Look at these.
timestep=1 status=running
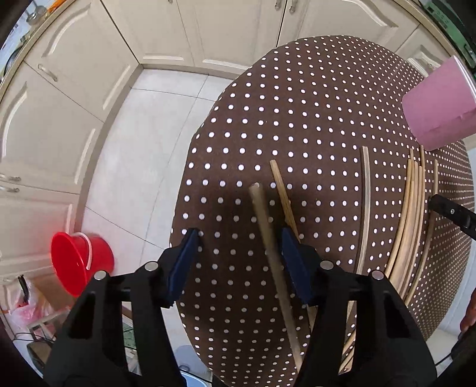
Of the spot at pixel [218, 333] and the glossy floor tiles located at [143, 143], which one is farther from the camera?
glossy floor tiles located at [143, 143]
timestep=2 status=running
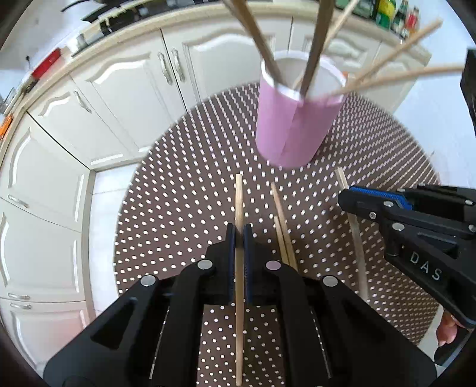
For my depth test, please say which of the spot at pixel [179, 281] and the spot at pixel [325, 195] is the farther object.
spot at pixel [325, 195]
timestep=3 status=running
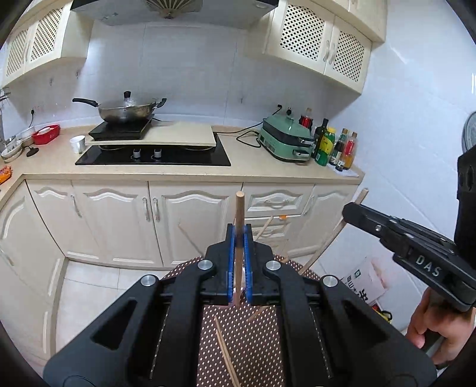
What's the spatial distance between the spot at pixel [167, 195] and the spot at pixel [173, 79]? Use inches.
28.8
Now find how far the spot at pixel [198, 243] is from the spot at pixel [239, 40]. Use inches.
48.9
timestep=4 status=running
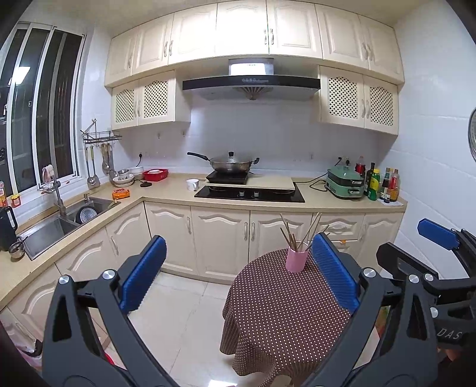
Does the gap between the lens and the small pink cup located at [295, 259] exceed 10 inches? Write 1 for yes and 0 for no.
1
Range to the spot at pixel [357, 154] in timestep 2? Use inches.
8.7
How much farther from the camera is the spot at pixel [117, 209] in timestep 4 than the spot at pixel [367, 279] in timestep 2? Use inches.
32.8
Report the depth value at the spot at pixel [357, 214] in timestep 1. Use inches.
4.8
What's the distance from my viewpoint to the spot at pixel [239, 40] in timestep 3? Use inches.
35.2
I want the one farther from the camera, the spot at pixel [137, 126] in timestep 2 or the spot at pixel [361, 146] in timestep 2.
spot at pixel [137, 126] in timestep 2
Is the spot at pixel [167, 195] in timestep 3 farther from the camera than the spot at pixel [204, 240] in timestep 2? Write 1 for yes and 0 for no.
1
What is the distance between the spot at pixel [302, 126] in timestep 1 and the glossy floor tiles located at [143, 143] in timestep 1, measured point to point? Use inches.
36.0
